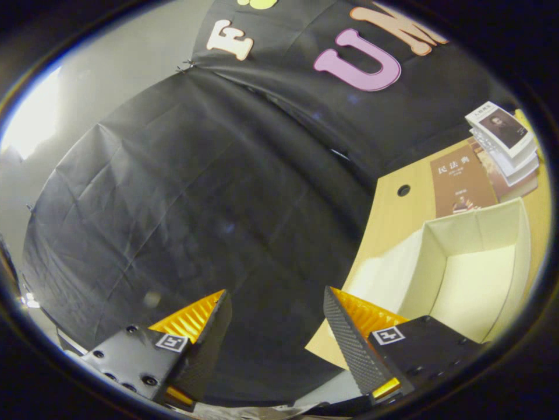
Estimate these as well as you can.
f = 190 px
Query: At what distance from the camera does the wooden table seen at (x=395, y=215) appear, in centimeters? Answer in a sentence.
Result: Looking through the camera, the wooden table seen at (x=395, y=215) is about 58 cm away.
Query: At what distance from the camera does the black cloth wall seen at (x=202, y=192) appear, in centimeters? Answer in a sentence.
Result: Looking through the camera, the black cloth wall seen at (x=202, y=192) is about 69 cm away.
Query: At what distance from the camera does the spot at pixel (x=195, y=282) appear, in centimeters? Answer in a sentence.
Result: Looking through the camera, the spot at pixel (x=195, y=282) is about 59 cm away.
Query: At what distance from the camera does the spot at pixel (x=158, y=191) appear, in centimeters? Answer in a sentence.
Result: Looking through the camera, the spot at pixel (x=158, y=191) is about 64 cm away.
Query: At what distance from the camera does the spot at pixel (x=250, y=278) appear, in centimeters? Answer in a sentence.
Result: Looking through the camera, the spot at pixel (x=250, y=278) is about 65 cm away.
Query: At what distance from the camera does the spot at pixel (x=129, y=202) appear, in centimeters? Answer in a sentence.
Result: Looking through the camera, the spot at pixel (x=129, y=202) is about 59 cm away.
